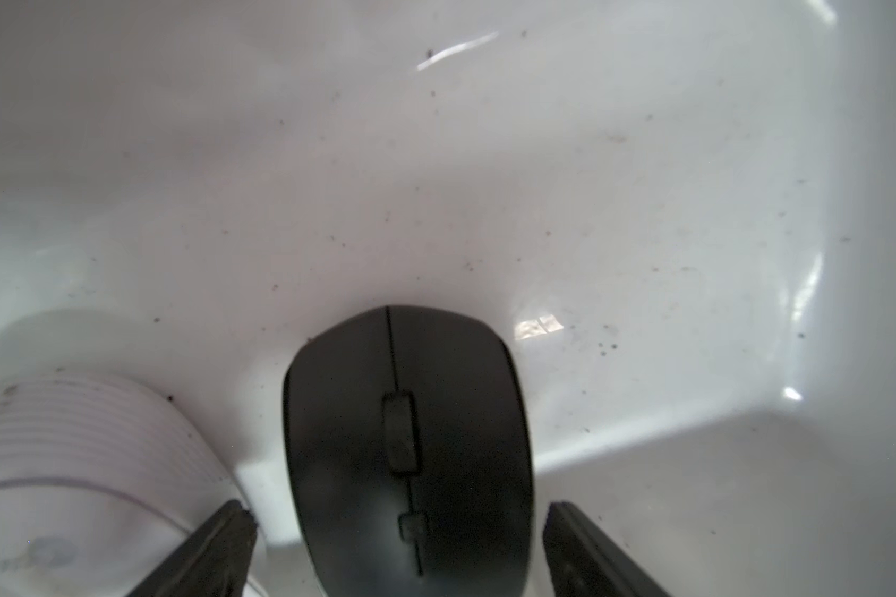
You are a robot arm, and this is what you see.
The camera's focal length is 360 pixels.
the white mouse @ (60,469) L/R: Left
